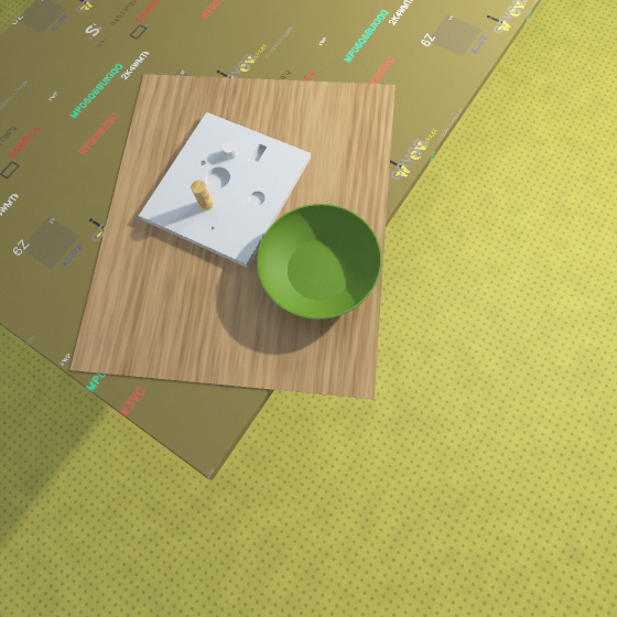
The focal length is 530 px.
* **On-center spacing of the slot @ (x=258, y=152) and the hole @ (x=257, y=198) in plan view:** 3.0 inches
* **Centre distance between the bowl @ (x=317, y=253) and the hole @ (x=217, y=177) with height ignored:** 8.1 inches
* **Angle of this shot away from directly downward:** 19°
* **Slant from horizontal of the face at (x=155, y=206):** 0°
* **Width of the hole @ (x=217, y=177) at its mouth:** 1.4 inches
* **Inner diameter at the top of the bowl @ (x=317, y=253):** 6.2 inches
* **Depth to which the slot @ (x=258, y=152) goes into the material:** 0.4 inches
